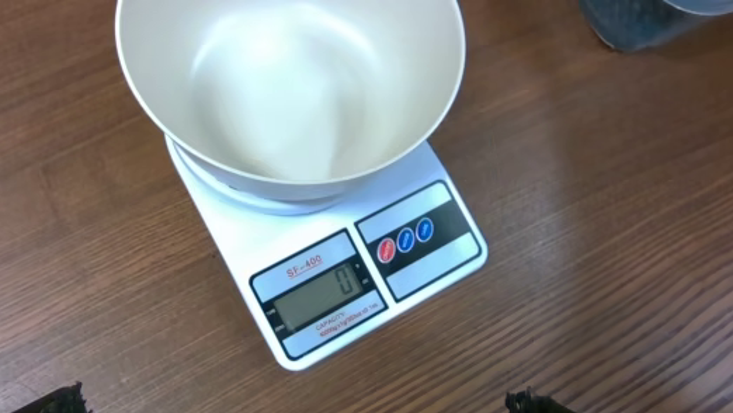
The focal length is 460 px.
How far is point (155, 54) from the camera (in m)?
0.231
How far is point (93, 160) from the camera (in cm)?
29.7
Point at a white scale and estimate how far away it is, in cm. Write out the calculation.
Location: (339, 261)
Opposite edges: (225, 259), (431, 150)
Size in the image = √((431 − 225)² + (259 − 150)²) = 233 px
Actual size ≈ 14.9 cm
Distance from the camera = focal length × actual size ÷ size in the image = 460 × 14.9 ÷ 233 = 29.4 cm
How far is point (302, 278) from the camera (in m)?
0.270
